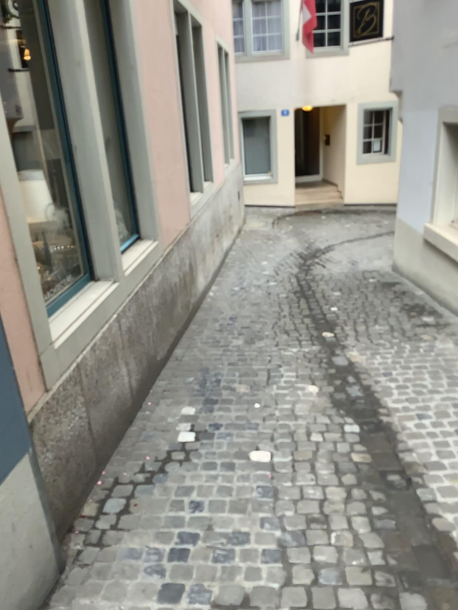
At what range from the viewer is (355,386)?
139 inches

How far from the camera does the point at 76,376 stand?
237 centimetres

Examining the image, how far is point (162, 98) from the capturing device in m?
4.35

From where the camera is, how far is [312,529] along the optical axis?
7.08 ft

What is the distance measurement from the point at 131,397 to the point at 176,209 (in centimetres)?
212

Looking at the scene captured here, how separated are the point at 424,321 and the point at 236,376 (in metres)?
1.94

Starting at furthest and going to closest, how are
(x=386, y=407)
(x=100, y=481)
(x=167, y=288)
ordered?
(x=167, y=288)
(x=386, y=407)
(x=100, y=481)

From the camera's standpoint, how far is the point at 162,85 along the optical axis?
14.3ft

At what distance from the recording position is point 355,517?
87.5 inches

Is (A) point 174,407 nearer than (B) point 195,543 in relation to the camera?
No

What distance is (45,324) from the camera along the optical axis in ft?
7.36

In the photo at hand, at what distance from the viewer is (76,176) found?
287 cm

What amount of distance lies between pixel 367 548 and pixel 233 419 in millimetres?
1247

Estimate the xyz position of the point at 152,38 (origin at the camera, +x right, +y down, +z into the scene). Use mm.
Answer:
(-610, -2111, 4043)

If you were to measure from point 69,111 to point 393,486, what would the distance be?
2.57 meters

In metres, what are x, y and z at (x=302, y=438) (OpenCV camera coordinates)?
(0.43, 0.81, 2.88)

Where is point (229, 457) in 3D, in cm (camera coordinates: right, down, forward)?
(1, 87, 272)

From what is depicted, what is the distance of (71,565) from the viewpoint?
202 centimetres

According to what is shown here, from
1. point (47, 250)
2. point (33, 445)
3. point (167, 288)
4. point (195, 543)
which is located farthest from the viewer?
point (167, 288)

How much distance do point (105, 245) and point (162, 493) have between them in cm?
147

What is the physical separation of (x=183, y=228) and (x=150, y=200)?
0.91m

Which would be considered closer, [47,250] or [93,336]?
[93,336]

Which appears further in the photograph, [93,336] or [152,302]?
[152,302]
